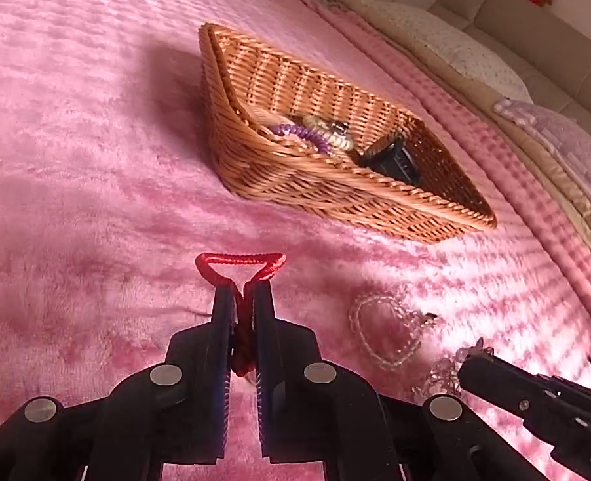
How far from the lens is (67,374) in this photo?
0.13 meters

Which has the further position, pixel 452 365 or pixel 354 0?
pixel 354 0

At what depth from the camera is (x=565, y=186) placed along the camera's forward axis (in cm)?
84.1

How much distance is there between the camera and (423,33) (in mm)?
1246

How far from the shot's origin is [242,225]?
247 millimetres

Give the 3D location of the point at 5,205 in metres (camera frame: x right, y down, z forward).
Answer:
(-0.135, -0.013, 0.154)

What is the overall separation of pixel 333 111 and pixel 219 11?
1.134 ft

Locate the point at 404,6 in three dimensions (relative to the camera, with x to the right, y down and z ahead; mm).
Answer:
(475, -927, 1406)

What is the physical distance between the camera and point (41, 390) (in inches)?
4.60

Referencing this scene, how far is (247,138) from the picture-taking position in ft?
0.69

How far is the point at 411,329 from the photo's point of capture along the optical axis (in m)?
0.27

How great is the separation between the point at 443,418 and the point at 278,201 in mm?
223

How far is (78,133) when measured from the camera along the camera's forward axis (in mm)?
216

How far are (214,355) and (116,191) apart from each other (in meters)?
0.15

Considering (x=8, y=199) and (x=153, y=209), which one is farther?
(x=153, y=209)

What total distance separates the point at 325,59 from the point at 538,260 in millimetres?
534

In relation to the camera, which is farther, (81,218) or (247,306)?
(81,218)

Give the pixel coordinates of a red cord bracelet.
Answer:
[240, 266]
